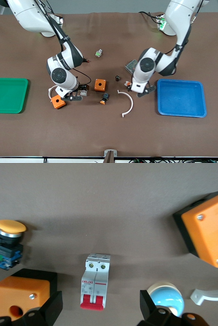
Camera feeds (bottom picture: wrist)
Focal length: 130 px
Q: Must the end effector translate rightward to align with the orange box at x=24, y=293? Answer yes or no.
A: no
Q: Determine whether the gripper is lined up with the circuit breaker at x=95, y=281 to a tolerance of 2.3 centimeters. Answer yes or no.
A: yes
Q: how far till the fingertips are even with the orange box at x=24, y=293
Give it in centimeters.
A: roughly 2.3 centimeters
